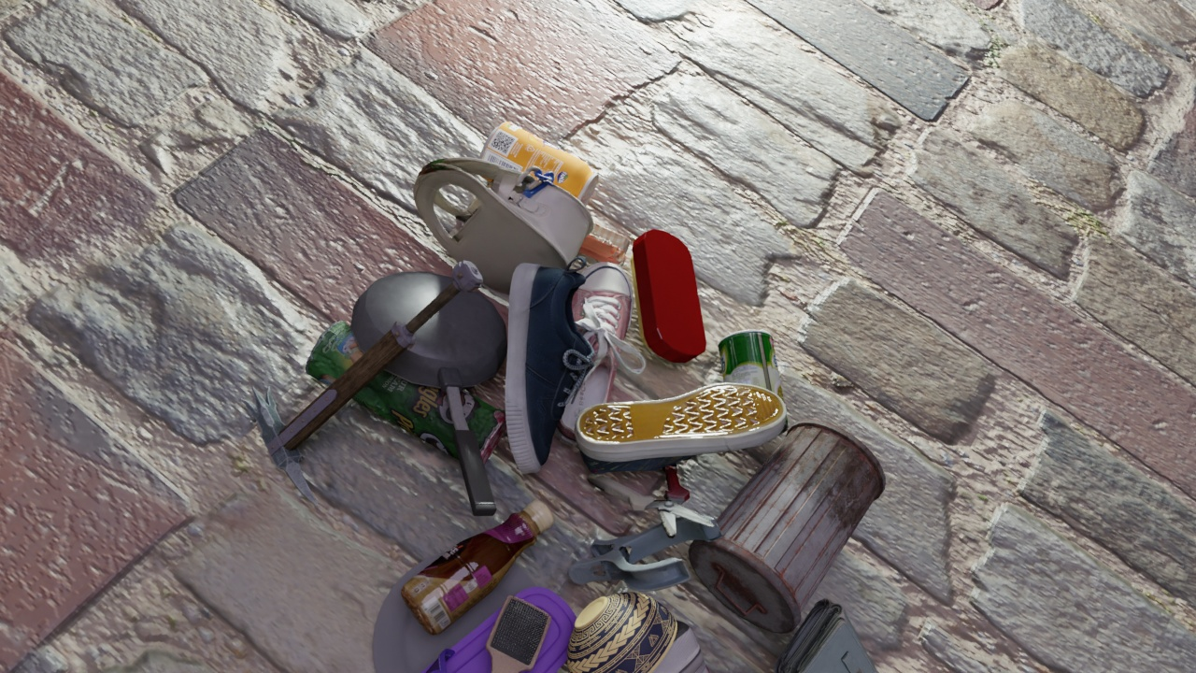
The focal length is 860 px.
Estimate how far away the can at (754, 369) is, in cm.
102.1
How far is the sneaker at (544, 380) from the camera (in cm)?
91.7
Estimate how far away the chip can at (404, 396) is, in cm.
94.0
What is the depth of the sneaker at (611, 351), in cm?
99.9
